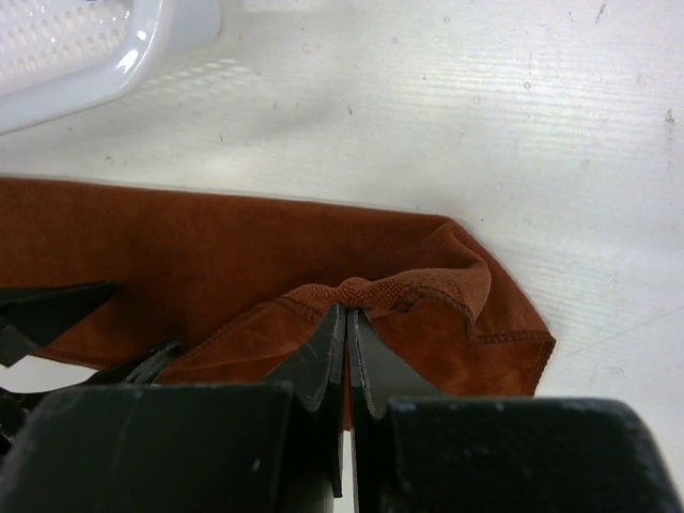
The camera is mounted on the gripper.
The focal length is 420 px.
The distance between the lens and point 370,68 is 219 mm.
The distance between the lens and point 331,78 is 225 mm.
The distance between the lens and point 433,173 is 228 mm.
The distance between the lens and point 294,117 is 237 mm.
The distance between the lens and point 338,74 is 224 mm.
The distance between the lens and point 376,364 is 90 mm.
